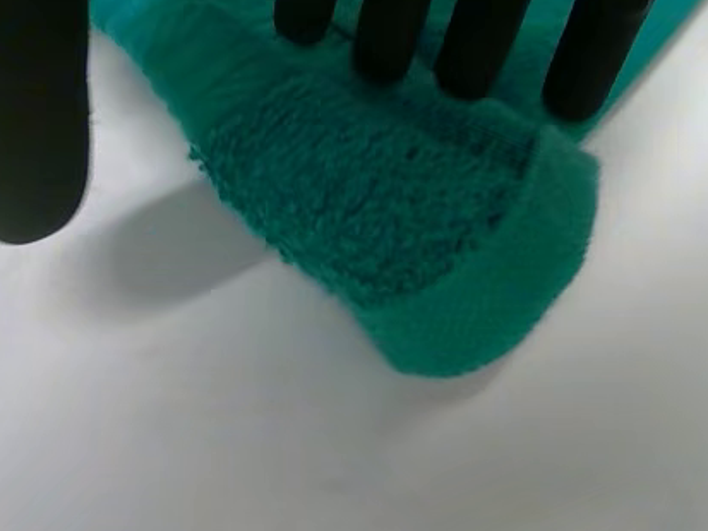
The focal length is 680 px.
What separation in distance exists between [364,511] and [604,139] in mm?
124

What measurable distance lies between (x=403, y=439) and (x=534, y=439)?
1.19 inches

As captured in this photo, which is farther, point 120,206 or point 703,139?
point 703,139

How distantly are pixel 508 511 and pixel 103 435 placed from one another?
0.278 feet

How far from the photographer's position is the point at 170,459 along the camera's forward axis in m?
0.136

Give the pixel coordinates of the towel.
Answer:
(407, 208)

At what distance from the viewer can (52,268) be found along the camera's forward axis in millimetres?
141

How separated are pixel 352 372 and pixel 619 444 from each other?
64 millimetres

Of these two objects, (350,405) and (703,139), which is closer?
(350,405)

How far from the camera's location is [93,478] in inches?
5.21

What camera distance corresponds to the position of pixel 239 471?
138mm

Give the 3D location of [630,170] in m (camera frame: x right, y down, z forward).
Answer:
(0.078, -0.027, 0.194)

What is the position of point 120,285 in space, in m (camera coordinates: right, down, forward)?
(-0.050, 0.004, 0.143)

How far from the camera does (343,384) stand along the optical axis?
0.484 ft

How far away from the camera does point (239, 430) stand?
14.0cm

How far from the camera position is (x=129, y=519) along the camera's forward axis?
132mm

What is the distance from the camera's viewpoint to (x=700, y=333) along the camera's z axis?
0.588 feet

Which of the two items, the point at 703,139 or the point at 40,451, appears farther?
the point at 703,139
